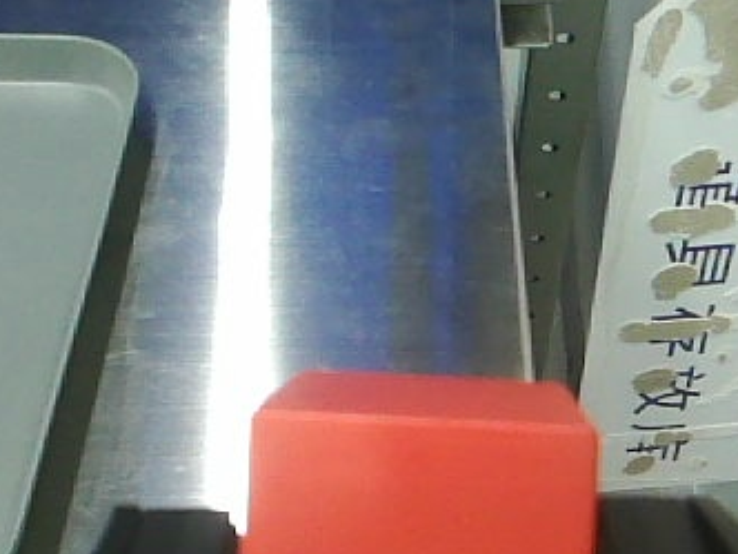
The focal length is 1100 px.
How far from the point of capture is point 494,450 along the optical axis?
0.103 meters

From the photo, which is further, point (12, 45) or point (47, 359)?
point (12, 45)

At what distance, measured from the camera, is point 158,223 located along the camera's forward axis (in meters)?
0.381

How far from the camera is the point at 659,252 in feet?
3.145

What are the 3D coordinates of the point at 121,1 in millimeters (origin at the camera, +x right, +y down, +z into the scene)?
(-105, -118, 474)

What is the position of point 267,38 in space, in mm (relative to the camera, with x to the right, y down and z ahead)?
(-42, -98, 453)

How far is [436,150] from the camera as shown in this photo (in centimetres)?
40.4

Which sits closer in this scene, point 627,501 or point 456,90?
point 627,501

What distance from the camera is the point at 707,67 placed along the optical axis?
827 mm

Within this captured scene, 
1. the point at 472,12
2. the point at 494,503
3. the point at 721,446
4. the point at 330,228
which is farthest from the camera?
the point at 721,446

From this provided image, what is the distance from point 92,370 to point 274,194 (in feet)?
0.303

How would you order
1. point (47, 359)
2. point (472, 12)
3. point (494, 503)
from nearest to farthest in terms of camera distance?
point (494, 503) → point (47, 359) → point (472, 12)

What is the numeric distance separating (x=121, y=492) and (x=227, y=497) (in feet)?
0.098

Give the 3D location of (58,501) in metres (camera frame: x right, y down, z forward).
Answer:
(-0.086, 0.062, 0.308)

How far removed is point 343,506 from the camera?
0.104 metres

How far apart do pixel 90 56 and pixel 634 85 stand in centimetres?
52.1

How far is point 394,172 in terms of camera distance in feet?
1.300

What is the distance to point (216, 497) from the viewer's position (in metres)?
0.311

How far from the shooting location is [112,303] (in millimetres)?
357

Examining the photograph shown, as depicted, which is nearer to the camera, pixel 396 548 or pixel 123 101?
pixel 396 548

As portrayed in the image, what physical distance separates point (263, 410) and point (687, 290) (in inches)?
37.00

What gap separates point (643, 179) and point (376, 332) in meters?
0.604

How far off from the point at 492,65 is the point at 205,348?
0.573 ft
